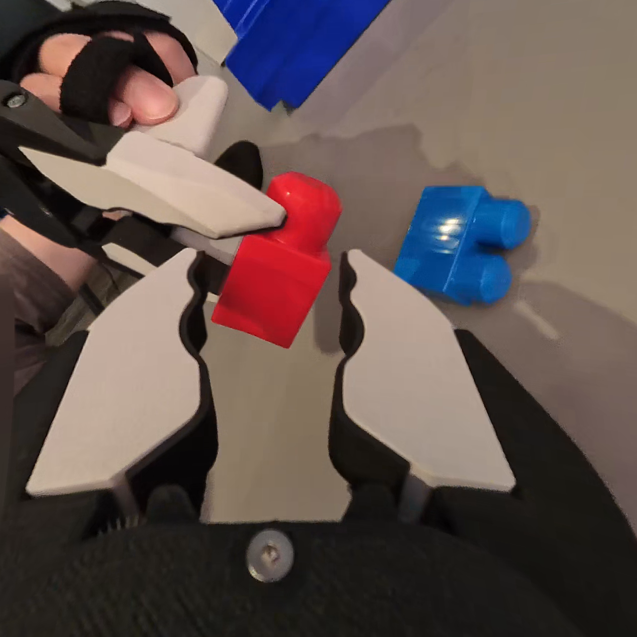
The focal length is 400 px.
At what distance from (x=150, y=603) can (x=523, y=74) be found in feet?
1.061

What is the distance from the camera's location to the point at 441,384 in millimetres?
84

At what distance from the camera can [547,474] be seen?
0.233 ft

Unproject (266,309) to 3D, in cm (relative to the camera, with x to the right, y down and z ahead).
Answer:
(-2.0, -0.5, 14.3)

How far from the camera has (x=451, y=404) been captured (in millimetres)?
80

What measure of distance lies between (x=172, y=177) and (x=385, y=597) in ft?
0.361

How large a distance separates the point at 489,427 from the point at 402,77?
34.7cm

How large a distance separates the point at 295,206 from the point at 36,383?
8.5cm

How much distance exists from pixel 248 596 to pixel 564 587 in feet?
0.131

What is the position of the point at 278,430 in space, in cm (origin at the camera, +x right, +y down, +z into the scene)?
(-3.6, 8.7, 33.7)

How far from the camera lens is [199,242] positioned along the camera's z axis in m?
0.184

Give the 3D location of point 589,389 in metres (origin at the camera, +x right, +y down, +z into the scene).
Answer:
(0.122, 0.030, 0.204)

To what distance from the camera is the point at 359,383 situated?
0.082 m

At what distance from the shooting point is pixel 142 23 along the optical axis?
0.487 ft

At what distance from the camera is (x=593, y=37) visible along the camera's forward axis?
9.26 inches

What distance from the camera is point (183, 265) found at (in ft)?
0.367

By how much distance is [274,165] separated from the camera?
442 mm
